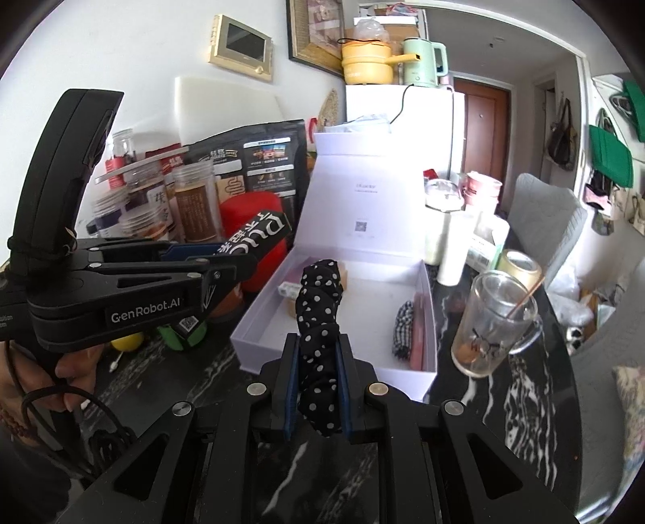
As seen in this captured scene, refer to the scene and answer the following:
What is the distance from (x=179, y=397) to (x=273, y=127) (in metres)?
0.457

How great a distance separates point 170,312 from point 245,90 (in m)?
0.648

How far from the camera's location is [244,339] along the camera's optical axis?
284mm

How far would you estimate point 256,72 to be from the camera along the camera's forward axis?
48.7 cm

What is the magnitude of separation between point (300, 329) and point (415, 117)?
102.9 centimetres

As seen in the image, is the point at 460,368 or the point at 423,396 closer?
the point at 423,396

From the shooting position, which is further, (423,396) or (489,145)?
(489,145)

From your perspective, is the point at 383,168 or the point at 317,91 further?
the point at 317,91

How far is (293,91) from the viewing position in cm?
67.1

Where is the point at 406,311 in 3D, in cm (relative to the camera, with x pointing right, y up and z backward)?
(11.9, -4.8, -31.4)

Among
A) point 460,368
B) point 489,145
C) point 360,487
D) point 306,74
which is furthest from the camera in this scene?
point 489,145

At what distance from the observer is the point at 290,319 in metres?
0.355

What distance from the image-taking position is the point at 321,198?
17.76 inches

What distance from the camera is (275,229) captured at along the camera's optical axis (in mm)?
184

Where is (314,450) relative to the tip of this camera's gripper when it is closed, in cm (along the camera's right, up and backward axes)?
(-0.3, -13.6, -7.2)

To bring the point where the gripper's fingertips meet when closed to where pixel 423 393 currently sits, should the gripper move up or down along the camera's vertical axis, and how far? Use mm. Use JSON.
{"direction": "down", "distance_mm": 89}

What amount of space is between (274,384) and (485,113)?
4087mm

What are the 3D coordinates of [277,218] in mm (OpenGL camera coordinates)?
(-30, 43, -184)

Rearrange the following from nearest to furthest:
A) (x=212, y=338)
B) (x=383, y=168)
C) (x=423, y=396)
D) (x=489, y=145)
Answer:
(x=423, y=396) < (x=212, y=338) < (x=383, y=168) < (x=489, y=145)

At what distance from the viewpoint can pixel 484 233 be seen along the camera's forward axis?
41.5 cm

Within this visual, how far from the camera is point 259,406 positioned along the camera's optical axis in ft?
0.239

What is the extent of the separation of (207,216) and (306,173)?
0.747 feet

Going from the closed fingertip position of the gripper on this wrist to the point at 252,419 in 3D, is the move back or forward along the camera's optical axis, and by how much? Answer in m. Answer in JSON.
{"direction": "back", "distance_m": 0.062}

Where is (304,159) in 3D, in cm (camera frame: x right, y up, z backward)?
(-2.4, 21.5, -42.8)

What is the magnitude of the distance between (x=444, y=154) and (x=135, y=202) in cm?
104.5

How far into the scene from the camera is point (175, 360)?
295 mm

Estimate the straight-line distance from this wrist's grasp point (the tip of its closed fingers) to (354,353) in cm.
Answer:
18.9
